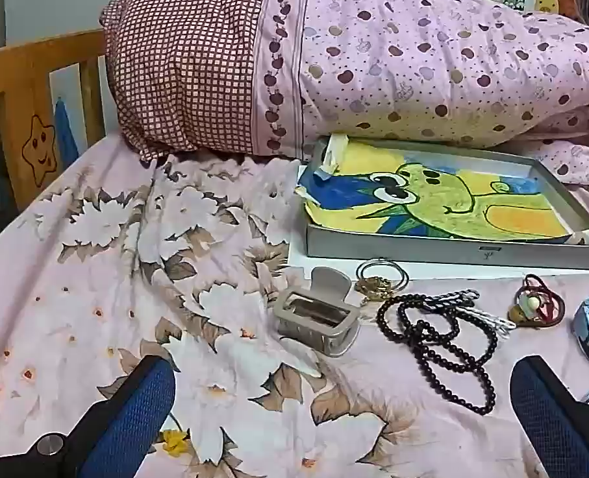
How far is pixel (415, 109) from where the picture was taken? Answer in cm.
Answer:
49.9 cm or so.
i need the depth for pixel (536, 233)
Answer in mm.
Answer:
Depth: 422 mm.
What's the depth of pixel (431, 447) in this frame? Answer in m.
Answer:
Roughly 0.204 m from the viewpoint.
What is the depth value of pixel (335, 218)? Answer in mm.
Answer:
I'd say 443 mm.
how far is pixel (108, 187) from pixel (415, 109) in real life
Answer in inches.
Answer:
Looks like 16.9 in.
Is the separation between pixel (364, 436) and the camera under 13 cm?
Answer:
Nope.
